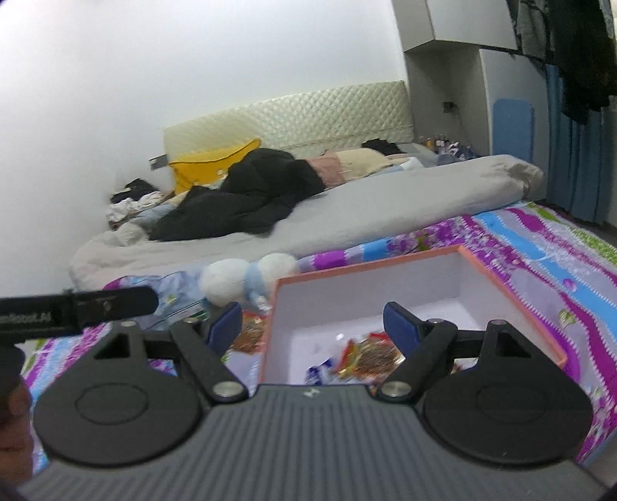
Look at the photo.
Estimate the true distance between the point at (253, 209) and the point at (482, 186).
[1] 1064mm
[2] 758mm
[3] 1493mm
2

Estimate the true distance between the point at (250, 200) and the point at (240, 124).
[1] 4054mm
[2] 2159mm
[3] 1150mm
[4] 7613mm
3

Estimate the true distance between the point at (209, 372) and the point at (189, 105).
[1] 1304mm
[2] 2223mm
[3] 765mm
[4] 449mm
2

Which object has the greater depth, the point at (209, 372) or the point at (482, 186)?
[1] the point at (482, 186)
[2] the point at (209, 372)
1

How far from the camera would you say the point at (240, 124) is?
[1] 1833mm
[2] 3691mm
1

Between the point at (81, 140) and the point at (253, 209), which is nearer the lens?
[1] the point at (253, 209)
[2] the point at (81, 140)
1

Depth comparison between the point at (250, 200) and the point at (189, 105): which is farther?
[1] the point at (250, 200)
[2] the point at (189, 105)
2

